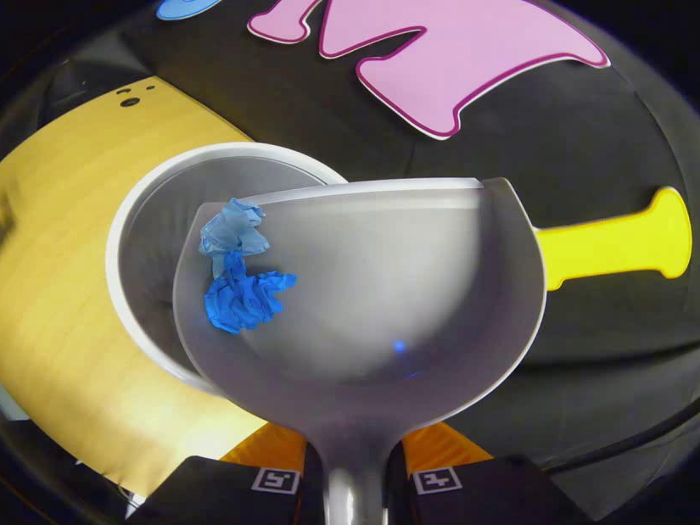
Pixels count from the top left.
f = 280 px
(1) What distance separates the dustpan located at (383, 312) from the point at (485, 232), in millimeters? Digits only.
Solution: 88
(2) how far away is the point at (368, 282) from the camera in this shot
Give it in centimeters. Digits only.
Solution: 16.1
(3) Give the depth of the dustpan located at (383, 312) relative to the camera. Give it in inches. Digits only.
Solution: 6.2
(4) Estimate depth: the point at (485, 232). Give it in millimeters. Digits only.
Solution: 158
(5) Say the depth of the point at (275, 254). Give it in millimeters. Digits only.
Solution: 169
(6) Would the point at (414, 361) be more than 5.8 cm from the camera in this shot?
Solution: yep
